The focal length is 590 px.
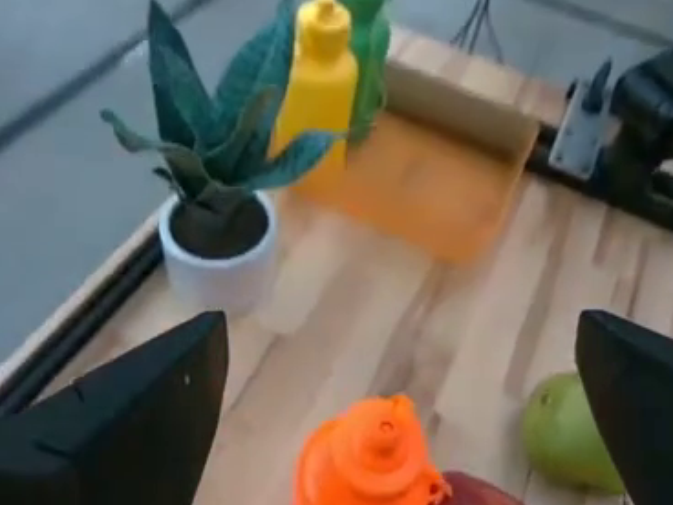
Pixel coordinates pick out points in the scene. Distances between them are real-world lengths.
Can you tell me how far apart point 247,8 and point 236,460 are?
2.222 m

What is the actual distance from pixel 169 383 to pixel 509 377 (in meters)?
0.474

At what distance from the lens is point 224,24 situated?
88.86 inches

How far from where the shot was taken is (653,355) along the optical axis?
83 mm

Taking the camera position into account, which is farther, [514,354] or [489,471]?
[514,354]

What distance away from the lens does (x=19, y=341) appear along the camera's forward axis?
1.389m

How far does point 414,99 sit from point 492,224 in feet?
0.609

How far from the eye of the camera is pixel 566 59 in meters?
2.299

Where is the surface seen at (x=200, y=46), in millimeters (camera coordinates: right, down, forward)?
(-498, -755, 2150)

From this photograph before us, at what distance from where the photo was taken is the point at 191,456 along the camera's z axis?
90mm

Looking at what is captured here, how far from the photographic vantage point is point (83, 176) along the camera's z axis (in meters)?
1.713

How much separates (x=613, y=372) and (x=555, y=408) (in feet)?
1.234

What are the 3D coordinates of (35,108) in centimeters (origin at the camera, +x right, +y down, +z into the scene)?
(-94.7, -45.3, 186.5)

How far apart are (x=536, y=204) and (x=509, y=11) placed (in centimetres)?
214.9

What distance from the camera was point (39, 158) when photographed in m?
1.742

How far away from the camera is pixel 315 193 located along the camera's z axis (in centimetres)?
61.1

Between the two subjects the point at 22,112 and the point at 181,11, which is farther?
the point at 181,11

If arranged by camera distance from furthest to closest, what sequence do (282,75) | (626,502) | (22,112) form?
(22,112), (626,502), (282,75)

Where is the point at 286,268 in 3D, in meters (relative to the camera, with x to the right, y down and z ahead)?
(-0.047, 0.014, 0.558)

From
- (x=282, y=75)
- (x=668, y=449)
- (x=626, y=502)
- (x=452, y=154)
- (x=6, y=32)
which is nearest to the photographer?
(x=668, y=449)

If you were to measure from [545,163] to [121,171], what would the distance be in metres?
1.392

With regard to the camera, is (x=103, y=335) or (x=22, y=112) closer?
(x=103, y=335)

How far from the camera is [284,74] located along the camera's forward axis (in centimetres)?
42.2
